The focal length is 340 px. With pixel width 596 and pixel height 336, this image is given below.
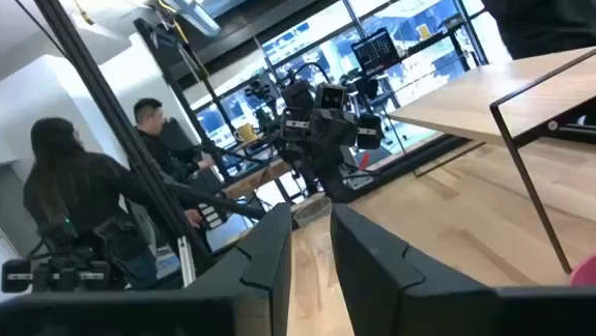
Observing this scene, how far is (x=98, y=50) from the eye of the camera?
339.5 centimetres

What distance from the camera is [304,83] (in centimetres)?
60.6

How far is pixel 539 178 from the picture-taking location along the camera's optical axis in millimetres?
486

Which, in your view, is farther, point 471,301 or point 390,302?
point 390,302

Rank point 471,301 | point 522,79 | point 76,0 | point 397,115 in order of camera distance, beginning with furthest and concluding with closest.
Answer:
point 76,0 > point 397,115 > point 522,79 > point 471,301

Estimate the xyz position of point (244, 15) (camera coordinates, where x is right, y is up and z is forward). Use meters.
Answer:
(-0.630, 1.779, 3.855)

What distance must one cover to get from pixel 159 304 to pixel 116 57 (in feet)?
13.226

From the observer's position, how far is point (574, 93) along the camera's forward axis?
0.309 m

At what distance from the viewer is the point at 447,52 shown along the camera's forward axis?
3.825 meters

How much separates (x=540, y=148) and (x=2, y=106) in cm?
421.5

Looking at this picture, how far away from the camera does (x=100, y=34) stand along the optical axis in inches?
130.13

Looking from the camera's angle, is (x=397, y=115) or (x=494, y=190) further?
(x=397, y=115)

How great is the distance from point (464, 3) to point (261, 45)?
2.315 metres

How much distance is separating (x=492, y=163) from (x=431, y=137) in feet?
0.781

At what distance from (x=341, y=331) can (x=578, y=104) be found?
12.98 inches

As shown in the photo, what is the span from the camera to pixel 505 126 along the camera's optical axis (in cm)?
29.3

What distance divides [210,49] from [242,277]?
13.643 ft

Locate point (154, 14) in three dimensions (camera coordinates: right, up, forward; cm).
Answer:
(-153.9, 165.3, 351.6)

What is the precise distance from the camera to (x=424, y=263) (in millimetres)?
70

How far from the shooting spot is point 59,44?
70.1cm

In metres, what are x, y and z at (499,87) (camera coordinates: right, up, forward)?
(0.261, 0.105, 0.442)

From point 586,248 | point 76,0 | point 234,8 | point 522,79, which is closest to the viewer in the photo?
point 586,248

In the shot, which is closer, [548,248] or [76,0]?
[548,248]
